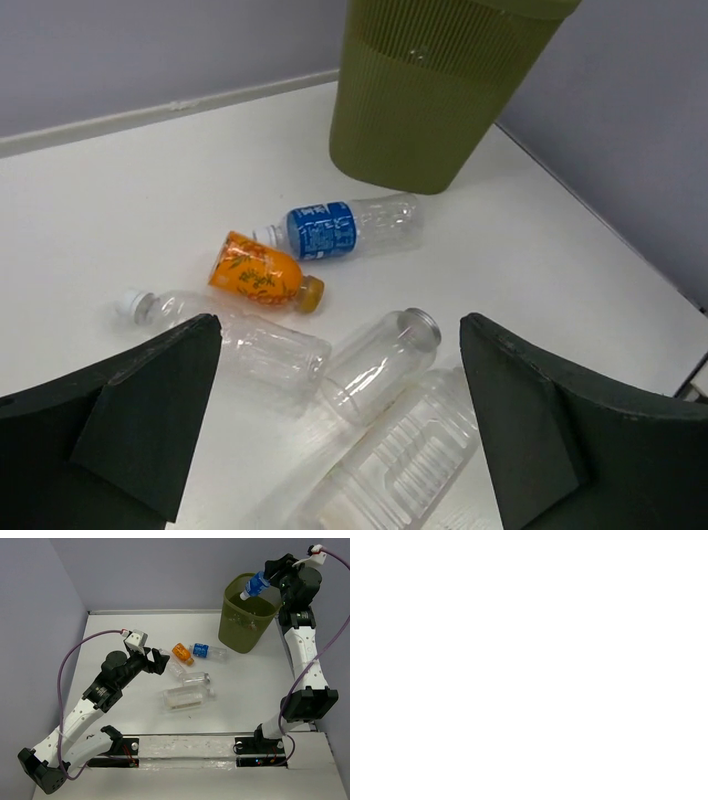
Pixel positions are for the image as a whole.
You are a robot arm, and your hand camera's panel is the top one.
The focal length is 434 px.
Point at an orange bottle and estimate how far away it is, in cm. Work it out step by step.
Location: (260, 271)
Endpoints: (219, 256), (320, 300)
Size in pixels = sqrt((320 - 219)^2 + (300 - 256)^2) = 110 px
Actual size: about 11.7 cm
Distance = focal length * actual size / size in pixels = 434 * 11.7 / 110 = 46.2 cm
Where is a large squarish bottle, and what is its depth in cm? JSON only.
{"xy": [410, 465], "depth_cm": 35.8}
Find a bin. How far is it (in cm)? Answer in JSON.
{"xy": [431, 90], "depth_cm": 49.4}
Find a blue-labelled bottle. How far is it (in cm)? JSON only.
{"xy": [344, 229], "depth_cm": 50.7}
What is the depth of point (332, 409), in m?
0.44
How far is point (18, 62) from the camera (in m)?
0.50
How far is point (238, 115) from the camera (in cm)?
65.5
